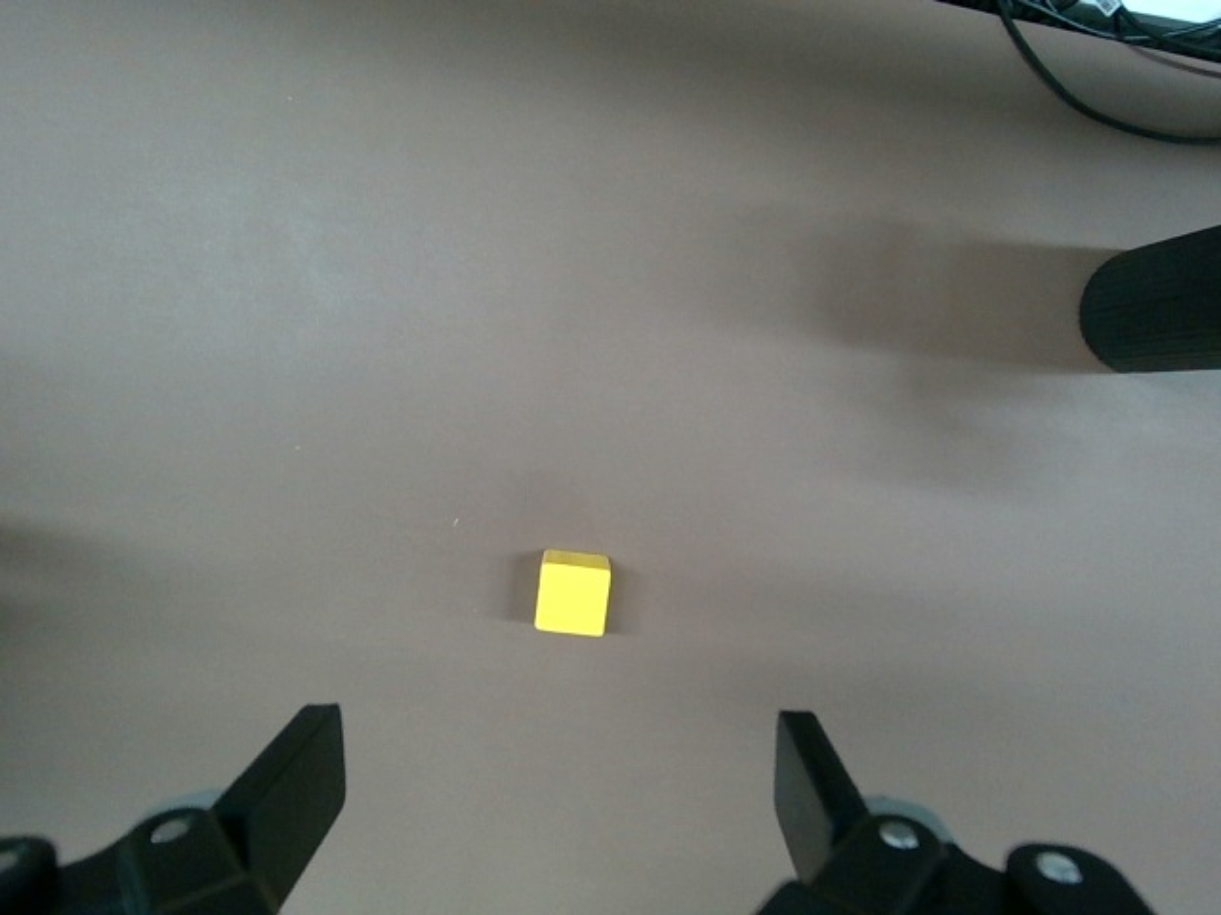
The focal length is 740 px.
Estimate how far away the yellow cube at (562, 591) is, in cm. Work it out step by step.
Physical size: about 5.3 cm
Endpoints: (536, 589), (610, 597)
Apparent size = sqrt((610 - 536)^2 + (597 - 589)^2) = 74 px
Distance = focal length * physical size / apparent size = 740 * 5.3 / 74 = 53.0 cm
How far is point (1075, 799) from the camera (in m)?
0.612
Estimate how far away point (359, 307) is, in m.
0.548
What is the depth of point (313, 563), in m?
0.566
